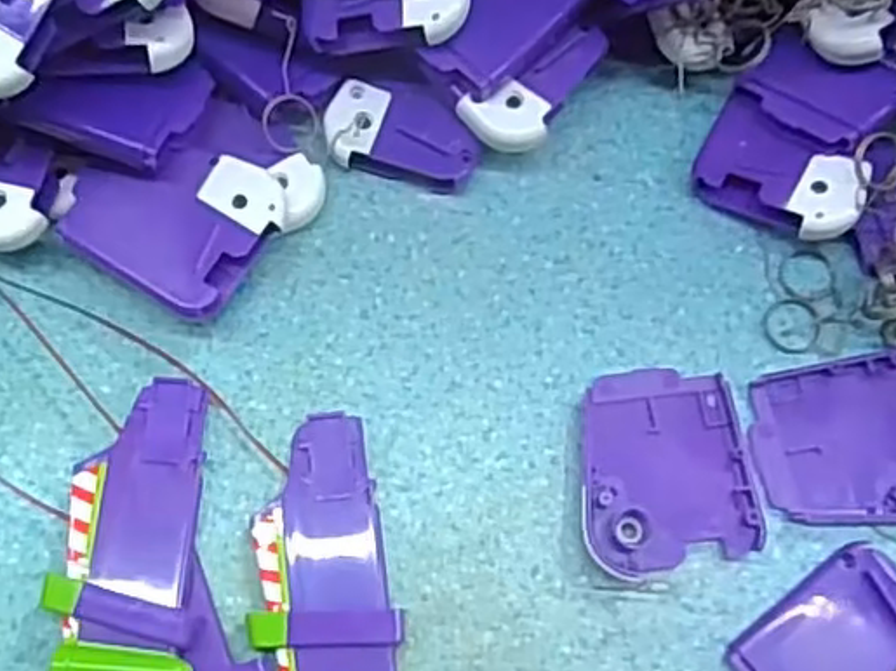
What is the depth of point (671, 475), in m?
0.302
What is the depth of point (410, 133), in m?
0.332
